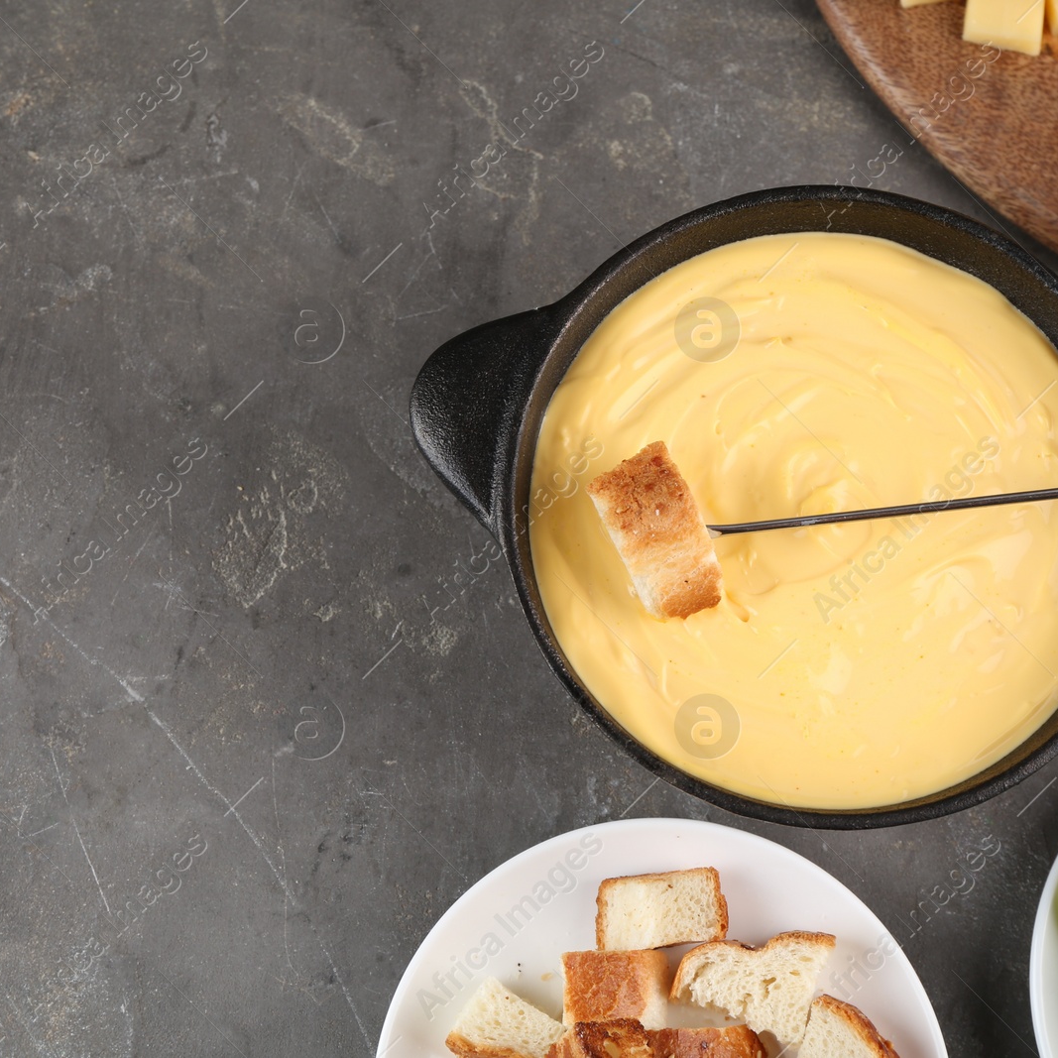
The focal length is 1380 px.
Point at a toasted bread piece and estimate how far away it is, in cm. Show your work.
Location: (659, 533)
Edge pixels: (626, 460), (694, 613)
Size in pixels = sqrt((694 - 626)^2 + (613 - 460)^2) = 167 px
Actual size ≈ 3.6 cm
Distance from the camera = focal length * actual size / size in pixels = 1380 * 3.6 / 167 = 29.7 cm
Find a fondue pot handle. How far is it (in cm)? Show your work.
Location: (478, 405)
Edge pixels: (453, 492), (506, 316)
Size in pixels = sqrt((506 - 453)^2 + (492 - 316)^2) = 184 px
Actual size ≈ 4.4 cm
Distance from the camera = focal length * actual size / size in pixels = 1380 * 4.4 / 184 = 33.0 cm
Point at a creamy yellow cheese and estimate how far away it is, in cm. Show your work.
Location: (835, 595)
Edge pixels: (688, 262), (974, 771)
Size in pixels = sqrt((974 - 688)^2 + (771 - 262)^2) = 584 px
Actual size ≈ 13.4 cm
Distance from the camera = focal length * actual size / size in pixels = 1380 * 13.4 / 584 = 31.7 cm
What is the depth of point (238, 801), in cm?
39.5
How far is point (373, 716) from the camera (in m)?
0.395
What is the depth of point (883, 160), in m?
0.404
